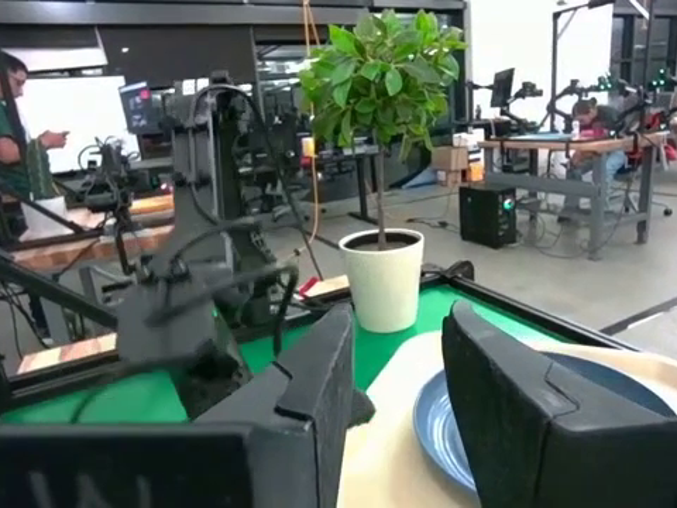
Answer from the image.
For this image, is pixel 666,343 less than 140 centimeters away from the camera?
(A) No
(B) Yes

A

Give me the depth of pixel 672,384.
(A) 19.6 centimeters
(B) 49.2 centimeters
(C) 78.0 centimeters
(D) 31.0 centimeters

B

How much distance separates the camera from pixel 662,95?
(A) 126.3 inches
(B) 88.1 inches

A

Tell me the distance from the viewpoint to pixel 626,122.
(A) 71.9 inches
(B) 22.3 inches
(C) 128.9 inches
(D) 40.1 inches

C

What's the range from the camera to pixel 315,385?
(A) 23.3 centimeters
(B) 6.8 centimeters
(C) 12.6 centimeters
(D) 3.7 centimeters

B

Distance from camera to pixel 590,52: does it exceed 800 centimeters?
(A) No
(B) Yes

A

